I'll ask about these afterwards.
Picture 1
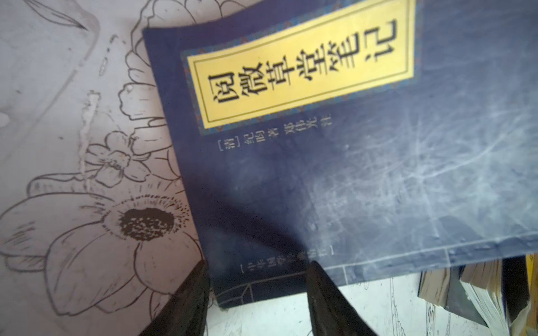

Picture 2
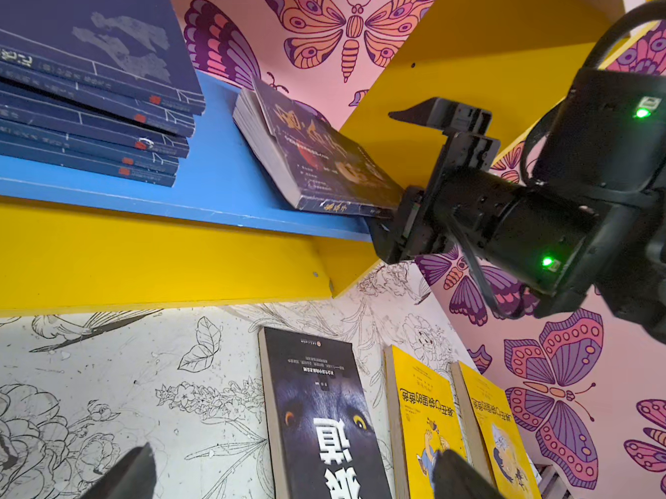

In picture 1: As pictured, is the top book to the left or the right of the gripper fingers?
right
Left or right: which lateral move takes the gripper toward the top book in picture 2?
left
